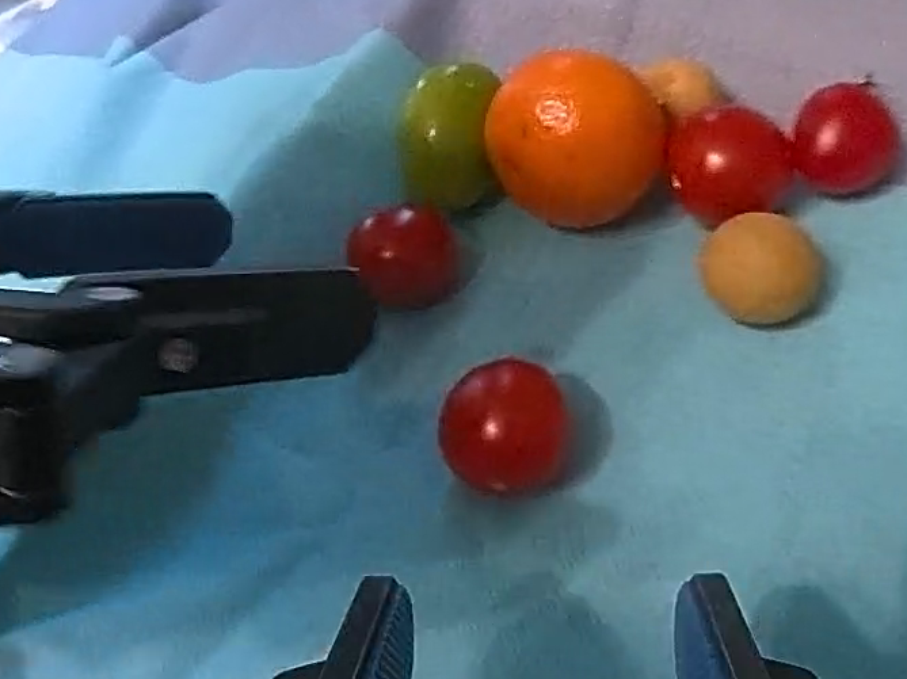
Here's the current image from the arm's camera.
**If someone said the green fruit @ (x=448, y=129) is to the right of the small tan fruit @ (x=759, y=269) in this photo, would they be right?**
no

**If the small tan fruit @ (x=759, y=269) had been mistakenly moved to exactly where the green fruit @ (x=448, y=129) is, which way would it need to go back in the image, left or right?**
right

